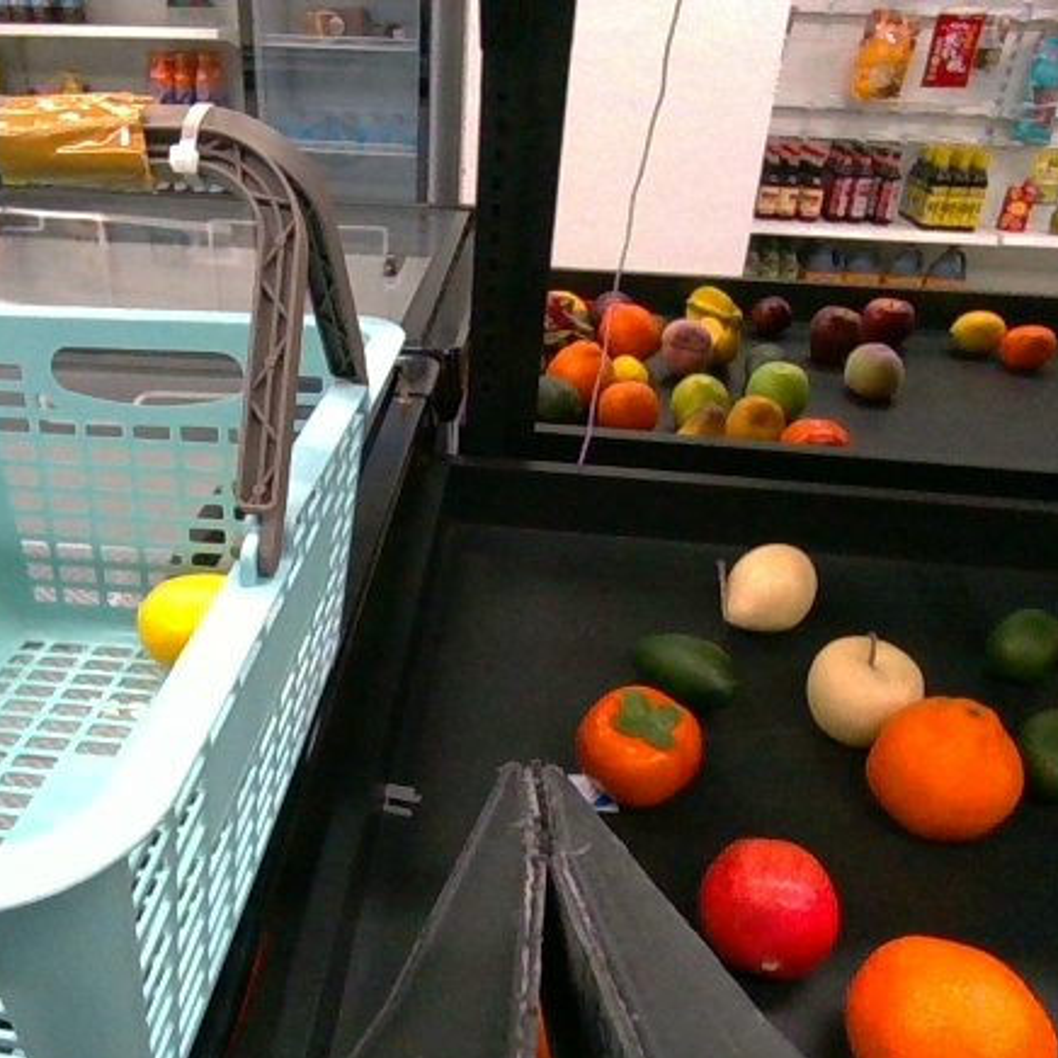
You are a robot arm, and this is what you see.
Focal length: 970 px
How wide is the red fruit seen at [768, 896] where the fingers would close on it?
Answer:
3 inches.
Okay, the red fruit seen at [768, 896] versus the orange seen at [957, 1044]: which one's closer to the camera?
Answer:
The orange.
